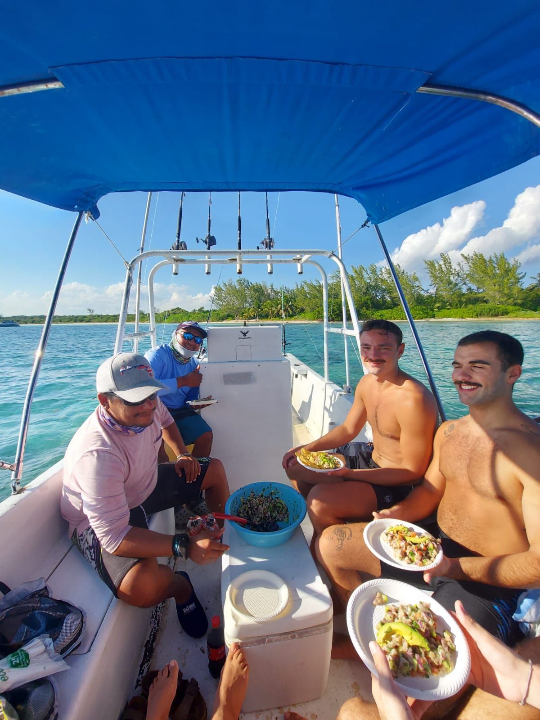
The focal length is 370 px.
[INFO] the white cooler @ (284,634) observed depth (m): 1.13
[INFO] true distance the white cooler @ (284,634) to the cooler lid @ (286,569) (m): 0.20
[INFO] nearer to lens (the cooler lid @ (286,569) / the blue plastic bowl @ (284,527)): cooler lid
